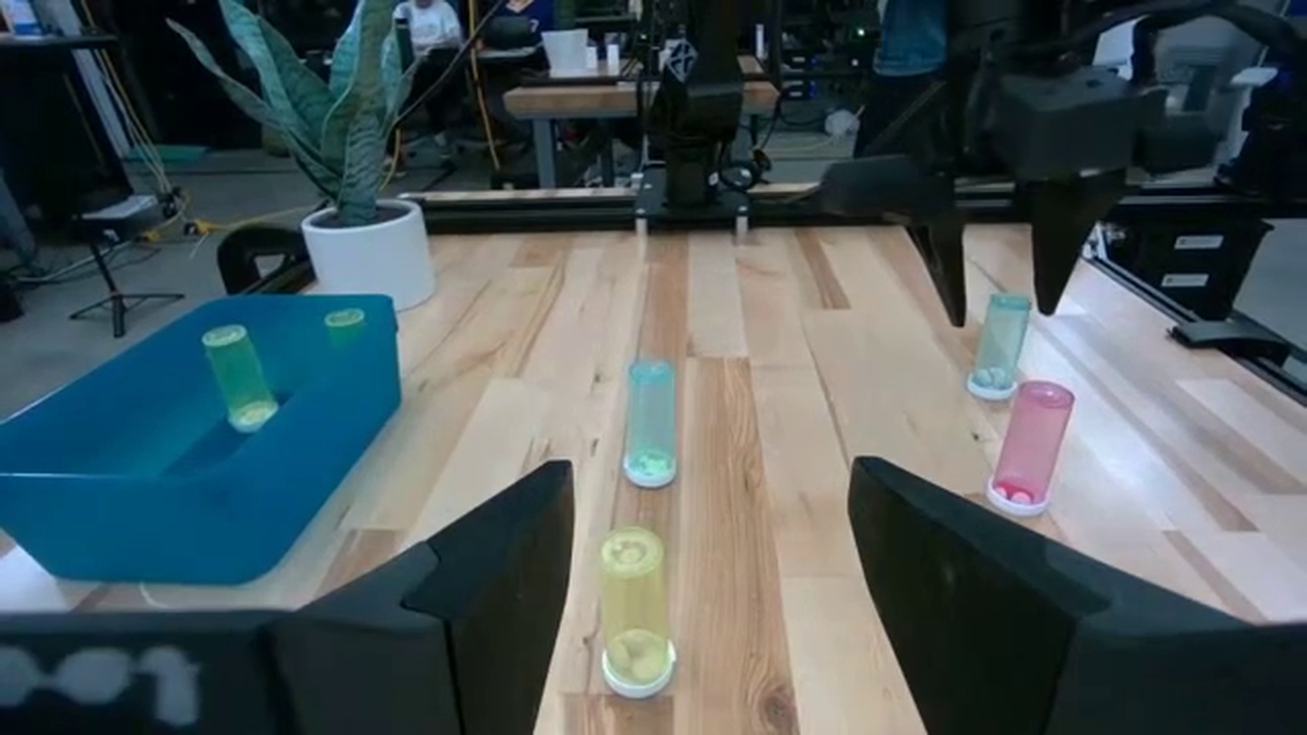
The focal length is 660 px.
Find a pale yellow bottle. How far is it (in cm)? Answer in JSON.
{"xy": [634, 589], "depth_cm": 22.0}
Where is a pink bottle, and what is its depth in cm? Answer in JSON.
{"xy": [1042, 407], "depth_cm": 29.7}
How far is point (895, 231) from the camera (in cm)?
71.5
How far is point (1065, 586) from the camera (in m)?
0.06
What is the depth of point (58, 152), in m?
3.65
